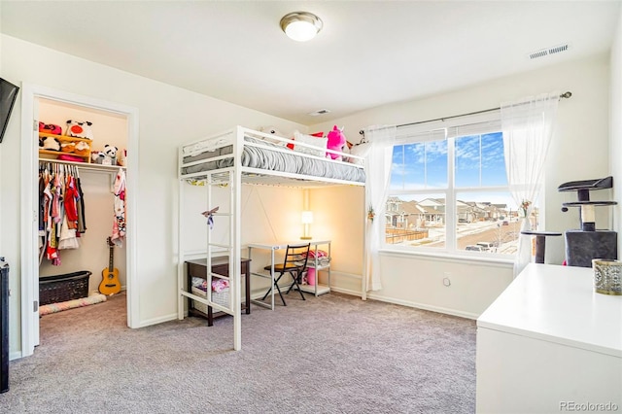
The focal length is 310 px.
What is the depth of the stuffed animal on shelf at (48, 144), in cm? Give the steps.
Edges: (39, 142), (60, 144)
Actual size ≈ 24.8 cm
Size in pixels = sqrt((60 - 39)^2 + (144 - 142)^2) = 21 px
Depth = focal length * actual size / size in pixels = 310 * 24.8 / 21 = 366.1 cm
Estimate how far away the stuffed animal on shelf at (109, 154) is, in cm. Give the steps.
Edges: (108, 144), (108, 165)
Actual size ≈ 28.6 cm
Size in pixels = 165 - 144 = 21 px
Depth = focal length * actual size / size in pixels = 310 * 28.6 / 21 = 422.2 cm
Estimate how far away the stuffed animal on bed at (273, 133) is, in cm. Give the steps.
Edges: (258, 128), (284, 135)
Actual size ≈ 33.9 cm
Size in pixels = sqrt((284 - 258)^2 + (135 - 128)^2) = 27 px
Depth = focal length * actual size / size in pixels = 310 * 33.9 / 27 = 389.2 cm
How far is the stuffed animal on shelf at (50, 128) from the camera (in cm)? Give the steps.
Edges: (38, 126), (62, 130)
Actual size ≈ 28.7 cm
Size in pixels = sqrt((62 - 38)^2 + (130 - 126)^2) = 24 px
Depth = focal length * actual size / size in pixels = 310 * 28.7 / 24 = 370.7 cm
